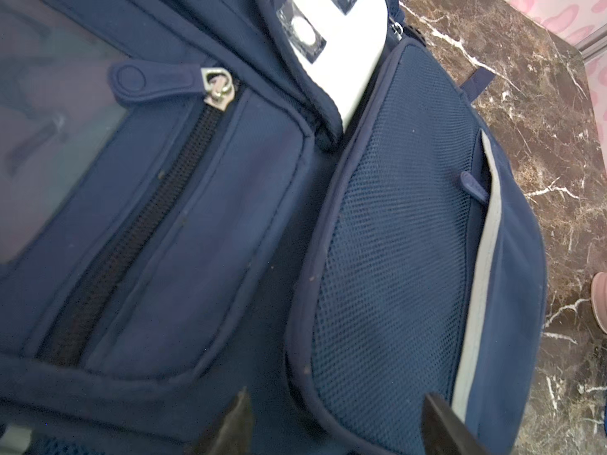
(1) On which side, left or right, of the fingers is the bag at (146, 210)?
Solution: I'd say left.
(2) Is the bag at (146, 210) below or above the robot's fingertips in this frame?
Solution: The bag at (146, 210) appears above the robot's fingertips in the frame.
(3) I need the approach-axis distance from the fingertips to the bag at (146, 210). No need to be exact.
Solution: 3 centimetres.
